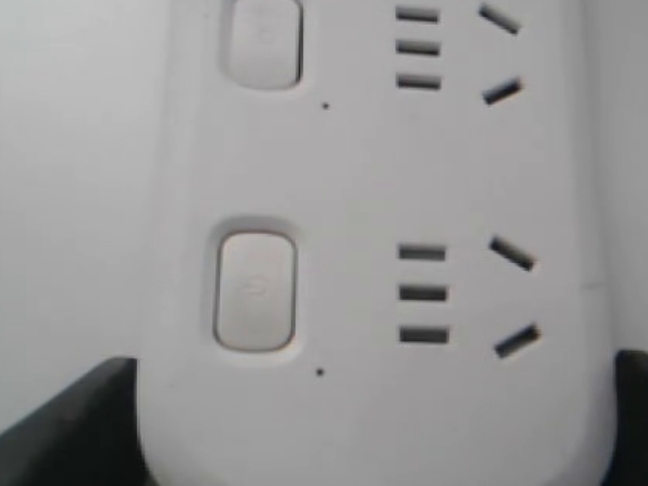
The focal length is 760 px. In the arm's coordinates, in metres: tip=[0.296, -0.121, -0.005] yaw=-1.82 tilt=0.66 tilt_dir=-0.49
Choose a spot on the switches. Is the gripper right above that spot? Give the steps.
Switches: at (257, 289)
Going straight down, the gripper lands at: (378, 441)
Gap right in the image ≈ -0.021 m
Gap up in the image ≈ 0.021 m
Image right, in the arm's axes = (cos(yaw), sin(yaw)) = (cos(-1.82), sin(-1.82)) = (-0.247, -0.969)
Image up, in the arm's axes = (-sin(yaw), cos(yaw)) = (0.969, -0.247)
Move = gap right × image right + gap up × image up = -0.021 × (-0.247, -0.969) + 0.021 × (0.969, -0.247) = (0.026, 0.015) m
Goal = tip + move = (0.296, -0.121) + (0.026, 0.015) = (0.322, -0.106) m
Distance to move = √(0.026² + 0.015²) = 0.030 m
Lined up (within 0.02 m)? 0.030 ≥ 0.02, so no
